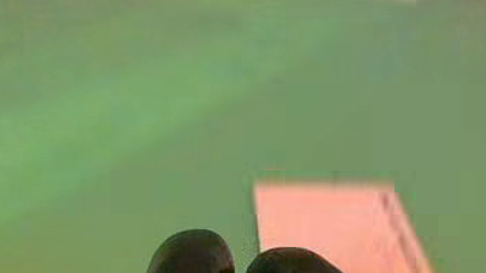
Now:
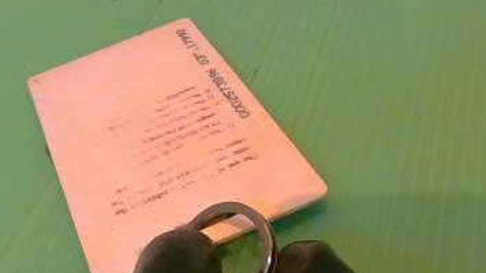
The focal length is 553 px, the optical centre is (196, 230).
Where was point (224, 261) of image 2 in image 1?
out of view
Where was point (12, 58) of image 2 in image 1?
[209, 157]
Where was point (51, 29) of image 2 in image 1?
[242, 144]
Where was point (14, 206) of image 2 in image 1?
hidden
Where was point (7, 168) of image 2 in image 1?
hidden
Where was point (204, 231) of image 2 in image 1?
out of view
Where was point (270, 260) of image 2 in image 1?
out of view
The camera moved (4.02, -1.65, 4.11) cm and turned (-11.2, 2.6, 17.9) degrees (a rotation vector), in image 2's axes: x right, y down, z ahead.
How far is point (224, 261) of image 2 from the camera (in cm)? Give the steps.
Match in image 1: out of view, so can't triangulate
Depth by eye ≈ 11.4 cm
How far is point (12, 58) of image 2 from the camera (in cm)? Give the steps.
Match in image 1: (209, 157)
Lens distortion: small
Without the rotation = (209, 157) rotated by (11.2, -2.6, -17.9) degrees = (143, 48)
Parallax in x = 143 - 12 = 131 px
Pixels from centre = 143 - 196 = -53 px
Depth = (focal length · move right - pixels from centre · move ahead) / parallax = (553 · 4.02 - (-53) · 4.11) / 131 = (2223.06 - (-217.83)) / 131 = 2440.89 / 131 = 18.6 cm
